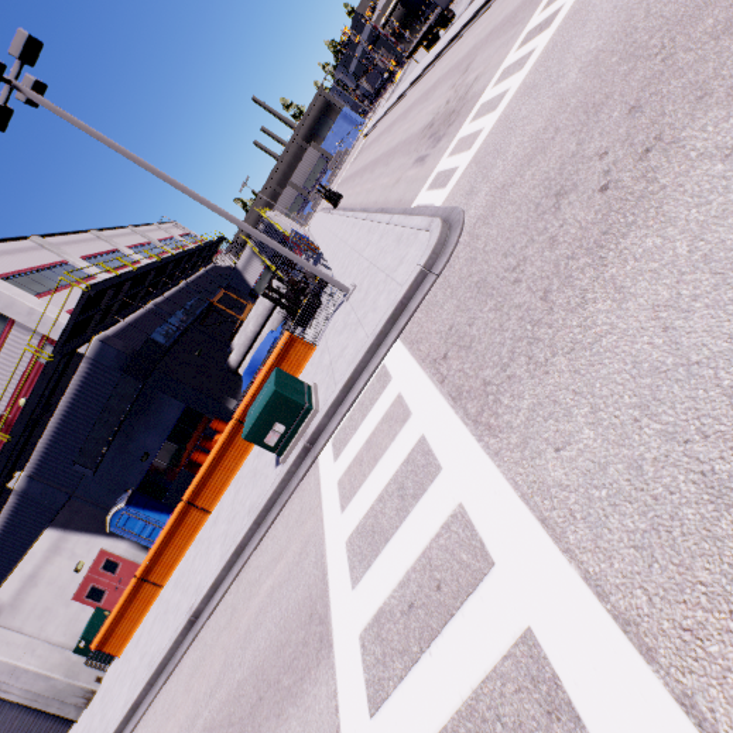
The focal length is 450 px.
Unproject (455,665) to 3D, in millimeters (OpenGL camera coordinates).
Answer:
(679, -2313, -3733)

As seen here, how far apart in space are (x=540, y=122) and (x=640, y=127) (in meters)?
3.10

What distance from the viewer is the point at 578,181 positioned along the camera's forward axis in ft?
18.6

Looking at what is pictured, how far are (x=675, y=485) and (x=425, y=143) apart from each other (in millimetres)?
16317

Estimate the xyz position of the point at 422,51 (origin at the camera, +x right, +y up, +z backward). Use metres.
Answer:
(5.95, 33.72, -46.25)

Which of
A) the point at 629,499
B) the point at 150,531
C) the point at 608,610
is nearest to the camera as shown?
the point at 608,610

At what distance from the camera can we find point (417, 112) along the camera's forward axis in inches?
923

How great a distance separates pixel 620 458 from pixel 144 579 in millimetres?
16347

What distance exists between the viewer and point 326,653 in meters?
5.40

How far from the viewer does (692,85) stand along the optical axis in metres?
4.63

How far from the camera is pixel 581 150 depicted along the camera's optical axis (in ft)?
19.7

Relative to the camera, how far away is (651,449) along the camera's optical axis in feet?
10.4

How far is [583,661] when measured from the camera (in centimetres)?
292

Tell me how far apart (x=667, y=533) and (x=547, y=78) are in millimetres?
8863

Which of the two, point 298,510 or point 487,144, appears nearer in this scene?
point 298,510

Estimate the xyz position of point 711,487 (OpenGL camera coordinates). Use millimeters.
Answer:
(1975, -686, -2752)

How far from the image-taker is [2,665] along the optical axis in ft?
50.8

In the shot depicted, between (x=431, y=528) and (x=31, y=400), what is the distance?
62.3 feet

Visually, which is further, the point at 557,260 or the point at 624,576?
the point at 557,260

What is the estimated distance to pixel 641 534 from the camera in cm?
297

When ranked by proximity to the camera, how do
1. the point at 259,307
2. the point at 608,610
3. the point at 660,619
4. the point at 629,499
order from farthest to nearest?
the point at 259,307 → the point at 629,499 → the point at 608,610 → the point at 660,619

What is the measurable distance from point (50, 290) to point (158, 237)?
24.6 m
